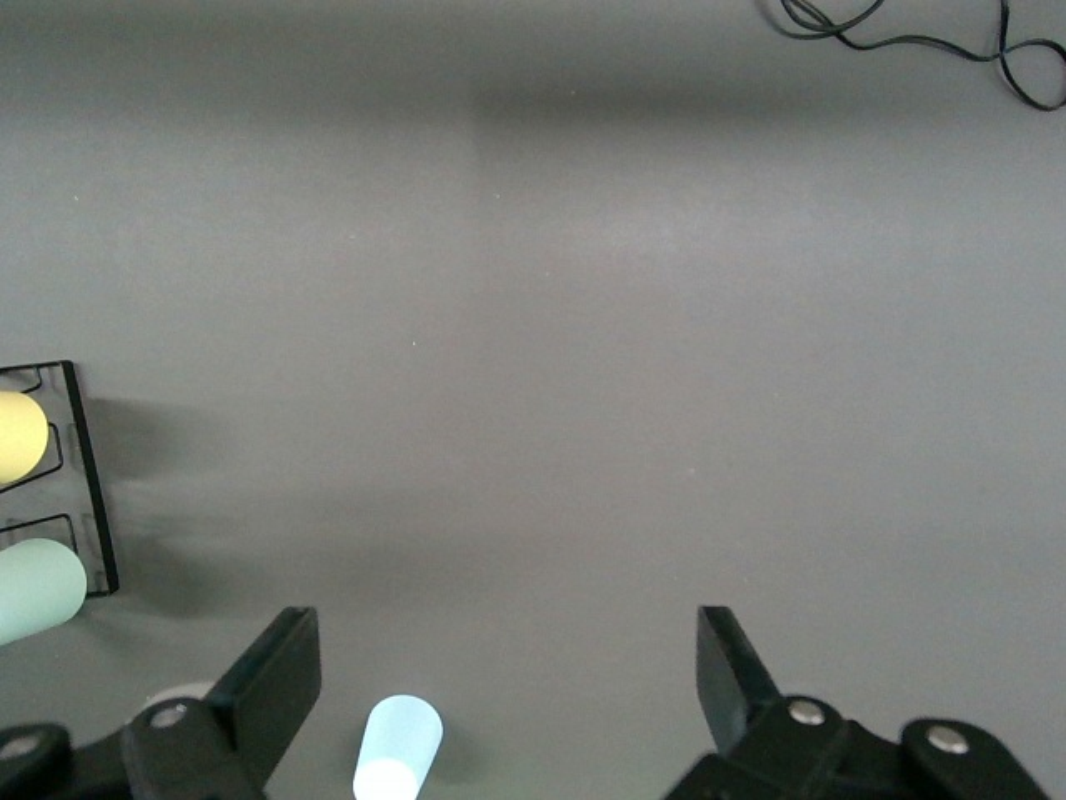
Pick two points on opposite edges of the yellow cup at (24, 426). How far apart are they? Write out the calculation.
Real size ≈ 6.6 cm
Opposite edges: (24, 395), (24, 475)
Apparent size = 475 - 395 = 80 px
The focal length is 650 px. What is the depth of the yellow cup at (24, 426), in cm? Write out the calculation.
Depth = focal length * real size / apparent size = 650 * 6.6 / 80 = 53.6 cm
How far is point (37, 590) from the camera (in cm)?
50.3
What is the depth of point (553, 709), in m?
0.65
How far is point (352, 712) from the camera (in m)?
0.65
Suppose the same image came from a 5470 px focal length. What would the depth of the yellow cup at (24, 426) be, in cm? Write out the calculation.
Depth = focal length * real size / apparent size = 5470 * 6.6 / 80 = 451.3 cm
